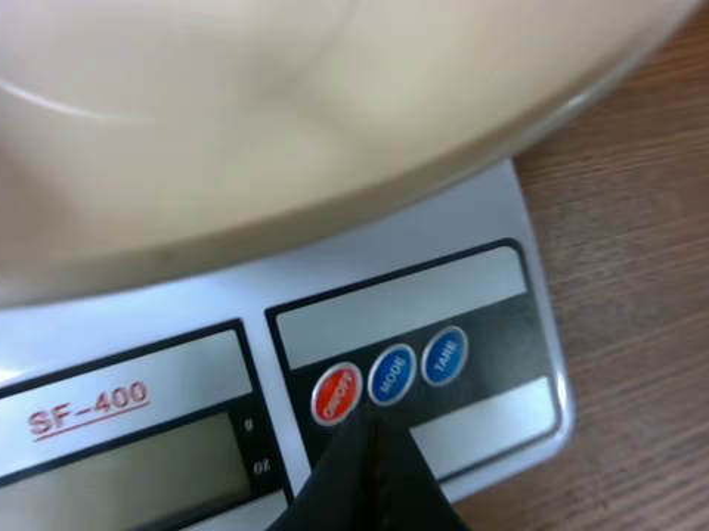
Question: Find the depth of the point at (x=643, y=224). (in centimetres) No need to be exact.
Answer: That's 16 cm.

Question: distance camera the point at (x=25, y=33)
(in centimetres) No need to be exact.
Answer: I'd estimate 9 cm.

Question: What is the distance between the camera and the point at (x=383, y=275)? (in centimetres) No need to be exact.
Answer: Maybe 12 cm.

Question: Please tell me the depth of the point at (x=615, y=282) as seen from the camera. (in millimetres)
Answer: Its depth is about 153 mm.

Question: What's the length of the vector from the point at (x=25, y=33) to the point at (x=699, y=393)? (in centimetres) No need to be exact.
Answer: Roughly 21 cm.

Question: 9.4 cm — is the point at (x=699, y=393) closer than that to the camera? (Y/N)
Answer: N

